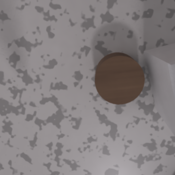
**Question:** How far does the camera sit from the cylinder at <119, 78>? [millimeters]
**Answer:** 180 mm

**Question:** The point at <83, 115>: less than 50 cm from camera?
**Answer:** yes

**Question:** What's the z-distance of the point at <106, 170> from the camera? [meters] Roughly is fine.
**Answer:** 0.23 m

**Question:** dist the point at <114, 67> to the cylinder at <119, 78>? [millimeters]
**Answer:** 9 mm

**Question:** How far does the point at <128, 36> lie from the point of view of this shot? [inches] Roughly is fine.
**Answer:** 8 in

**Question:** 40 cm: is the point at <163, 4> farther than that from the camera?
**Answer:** no

